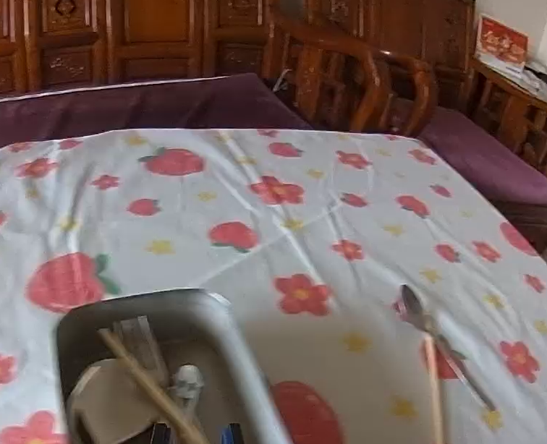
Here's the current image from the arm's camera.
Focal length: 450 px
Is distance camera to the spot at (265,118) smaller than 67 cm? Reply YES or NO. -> NO
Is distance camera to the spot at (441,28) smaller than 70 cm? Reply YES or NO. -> NO
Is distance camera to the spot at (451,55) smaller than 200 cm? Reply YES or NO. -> YES
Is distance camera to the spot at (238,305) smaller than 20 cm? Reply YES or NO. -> NO
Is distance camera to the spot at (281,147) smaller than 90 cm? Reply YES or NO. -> YES
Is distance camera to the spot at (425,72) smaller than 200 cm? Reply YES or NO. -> YES
